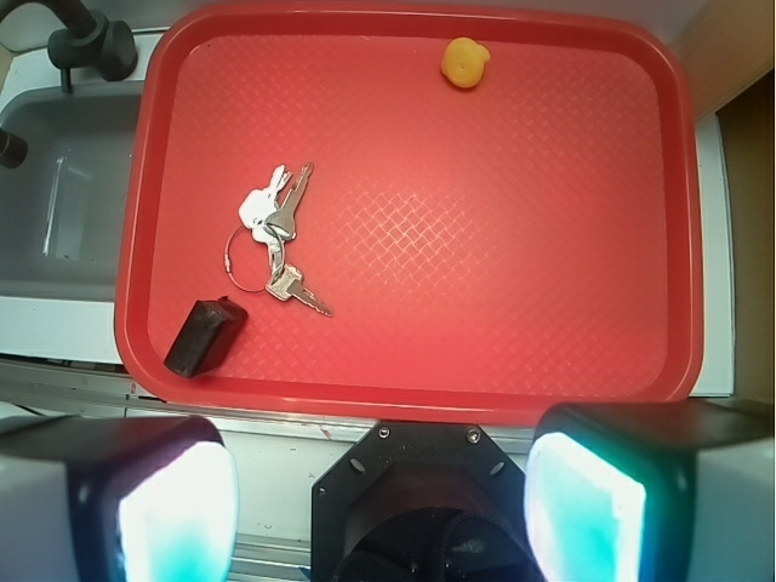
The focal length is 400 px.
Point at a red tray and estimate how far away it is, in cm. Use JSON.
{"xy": [508, 302], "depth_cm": 29.1}
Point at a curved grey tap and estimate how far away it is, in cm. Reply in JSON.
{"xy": [73, 36], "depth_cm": 29.5}
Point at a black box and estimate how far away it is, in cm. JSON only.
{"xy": [205, 336], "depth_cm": 24.8}
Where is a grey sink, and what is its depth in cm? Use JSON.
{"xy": [60, 206], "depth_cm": 32.2}
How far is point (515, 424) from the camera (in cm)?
27.5
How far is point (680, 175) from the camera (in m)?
0.28
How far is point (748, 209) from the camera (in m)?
0.29
